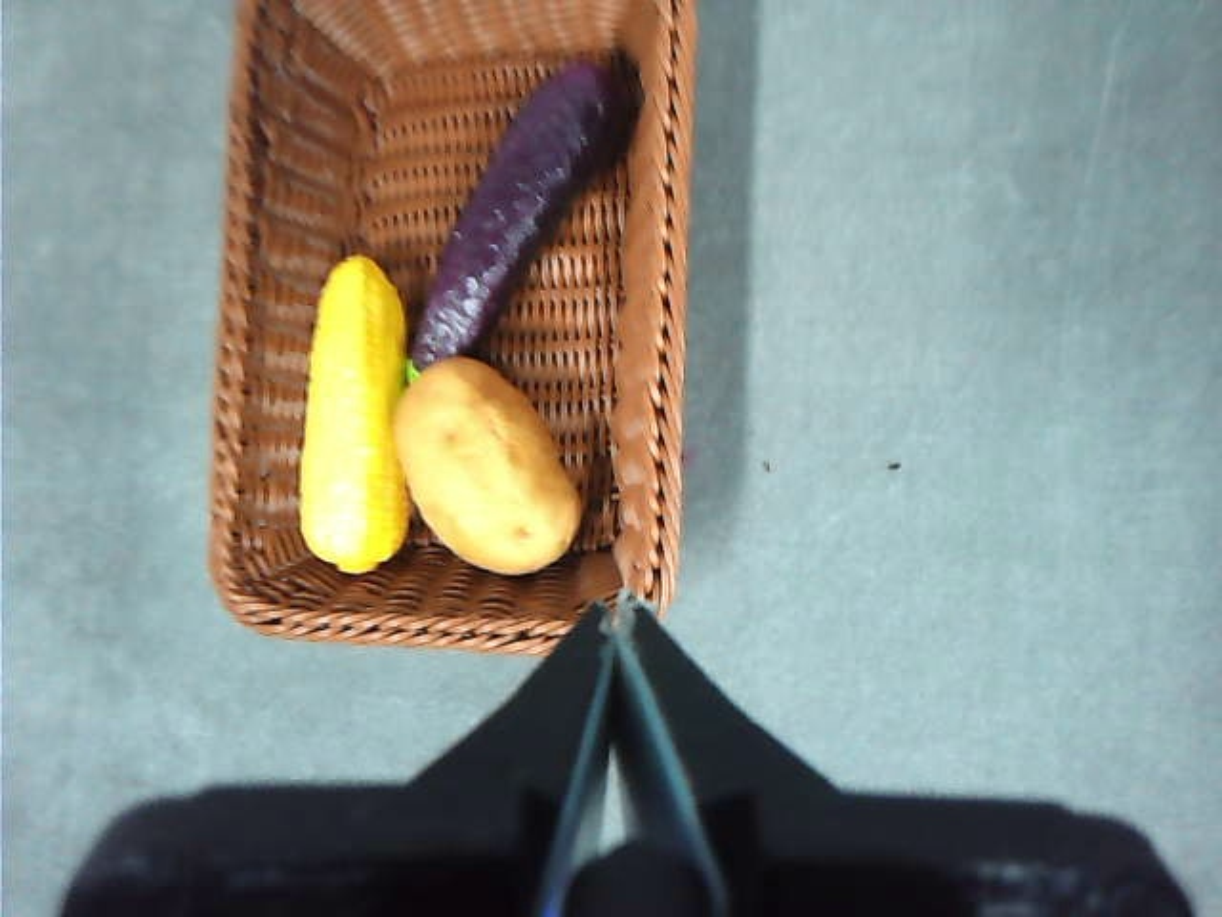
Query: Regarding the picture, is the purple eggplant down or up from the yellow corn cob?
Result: Up
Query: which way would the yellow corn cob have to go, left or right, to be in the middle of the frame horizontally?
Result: Right
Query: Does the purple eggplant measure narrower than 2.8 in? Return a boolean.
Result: True
